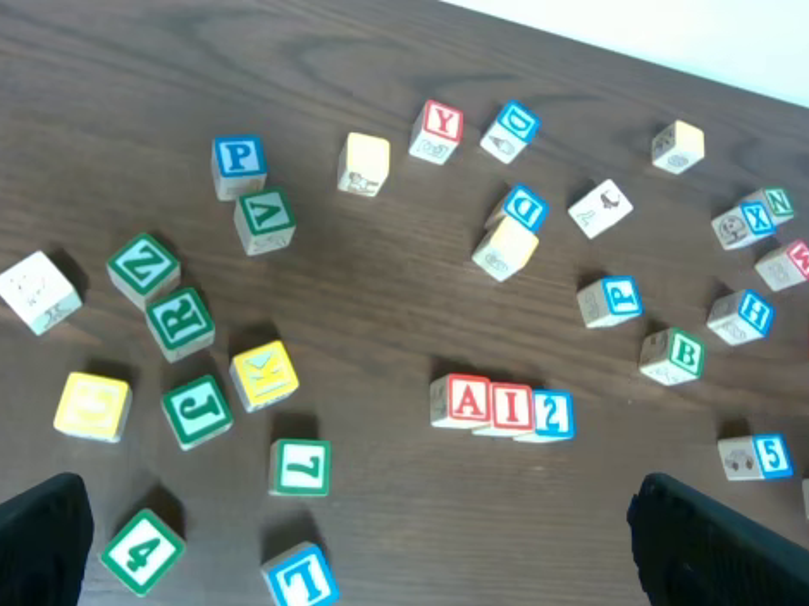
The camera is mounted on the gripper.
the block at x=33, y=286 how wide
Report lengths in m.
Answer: 0.030 m
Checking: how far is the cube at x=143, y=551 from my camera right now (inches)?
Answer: 10.8 in
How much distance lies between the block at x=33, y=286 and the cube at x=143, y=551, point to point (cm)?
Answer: 15.0 cm
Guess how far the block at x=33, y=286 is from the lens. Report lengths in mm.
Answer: 298 mm
